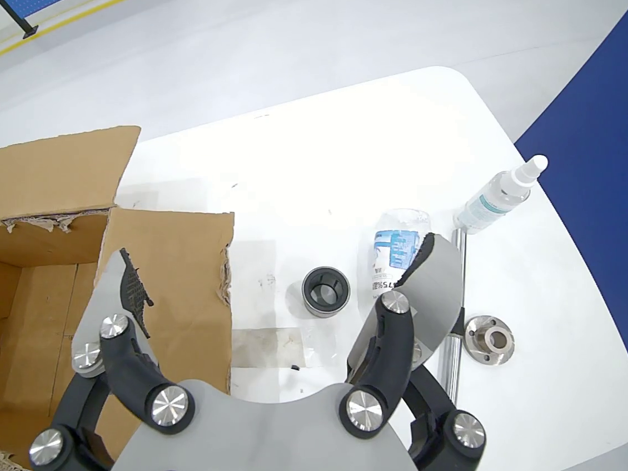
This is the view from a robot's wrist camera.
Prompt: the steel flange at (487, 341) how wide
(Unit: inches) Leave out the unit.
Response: 2.1

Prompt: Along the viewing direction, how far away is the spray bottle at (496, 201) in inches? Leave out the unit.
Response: 11.3

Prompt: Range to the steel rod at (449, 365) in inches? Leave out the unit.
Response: 11.8

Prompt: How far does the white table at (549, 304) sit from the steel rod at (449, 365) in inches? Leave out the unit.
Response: 6.3

